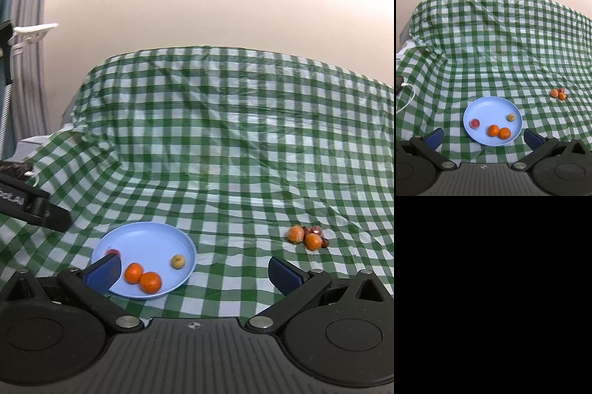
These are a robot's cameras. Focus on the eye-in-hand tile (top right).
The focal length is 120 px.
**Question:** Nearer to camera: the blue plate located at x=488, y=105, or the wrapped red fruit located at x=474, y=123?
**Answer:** The wrapped red fruit, by the look of it.

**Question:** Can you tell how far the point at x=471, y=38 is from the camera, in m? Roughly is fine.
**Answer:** 0.58 meters from the camera.

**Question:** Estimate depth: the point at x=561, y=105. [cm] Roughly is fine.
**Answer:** Somewhere near 51 centimeters.

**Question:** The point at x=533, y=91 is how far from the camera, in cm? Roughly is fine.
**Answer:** Depth: 56 centimeters.

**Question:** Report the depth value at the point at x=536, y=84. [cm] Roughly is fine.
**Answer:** Roughly 59 centimeters from the viewpoint.

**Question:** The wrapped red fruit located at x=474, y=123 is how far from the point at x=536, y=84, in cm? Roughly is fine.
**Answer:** Roughly 38 centimeters in a straight line.

